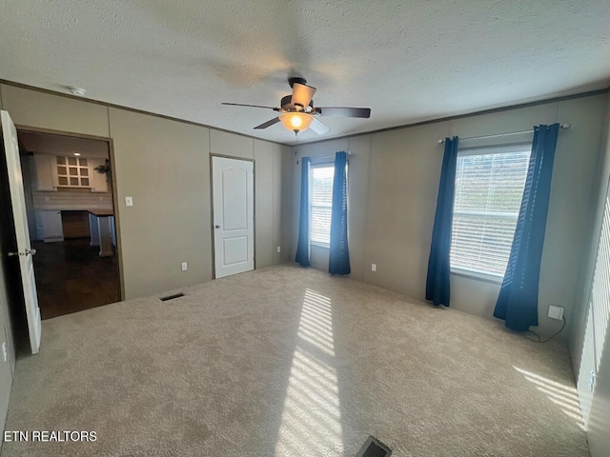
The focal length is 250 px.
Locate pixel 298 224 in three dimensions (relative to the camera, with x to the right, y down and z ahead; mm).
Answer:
(-126, -87, 5105)

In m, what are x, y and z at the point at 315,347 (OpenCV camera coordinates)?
(0.09, 1.13, 2.38)

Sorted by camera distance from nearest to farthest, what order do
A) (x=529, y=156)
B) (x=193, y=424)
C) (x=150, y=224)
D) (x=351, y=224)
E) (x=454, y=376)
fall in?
(x=193, y=424) → (x=454, y=376) → (x=529, y=156) → (x=150, y=224) → (x=351, y=224)

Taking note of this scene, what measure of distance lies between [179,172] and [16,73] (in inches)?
66.6

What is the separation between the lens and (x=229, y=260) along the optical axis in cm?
440

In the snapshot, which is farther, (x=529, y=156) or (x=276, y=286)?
(x=276, y=286)

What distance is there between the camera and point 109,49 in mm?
1800

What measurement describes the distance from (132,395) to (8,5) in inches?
97.6

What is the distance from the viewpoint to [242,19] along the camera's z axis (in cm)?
150

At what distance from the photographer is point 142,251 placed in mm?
3391

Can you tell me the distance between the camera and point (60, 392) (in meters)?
1.78

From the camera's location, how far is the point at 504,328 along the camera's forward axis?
278 cm

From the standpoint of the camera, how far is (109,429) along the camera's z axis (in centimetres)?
151

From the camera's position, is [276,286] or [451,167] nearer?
[451,167]

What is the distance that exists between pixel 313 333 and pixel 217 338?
96 cm

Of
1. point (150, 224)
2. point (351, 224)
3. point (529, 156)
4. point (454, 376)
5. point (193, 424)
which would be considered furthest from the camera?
point (351, 224)

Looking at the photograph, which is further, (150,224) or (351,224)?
(351,224)

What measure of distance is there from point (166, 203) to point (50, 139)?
3.61 meters

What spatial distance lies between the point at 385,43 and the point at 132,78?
2.18 m

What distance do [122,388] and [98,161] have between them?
8052 mm

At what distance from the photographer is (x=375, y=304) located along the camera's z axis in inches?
133

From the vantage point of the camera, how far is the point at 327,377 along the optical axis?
1999mm

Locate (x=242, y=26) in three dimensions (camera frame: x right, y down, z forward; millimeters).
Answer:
(-387, -1256, 1561)
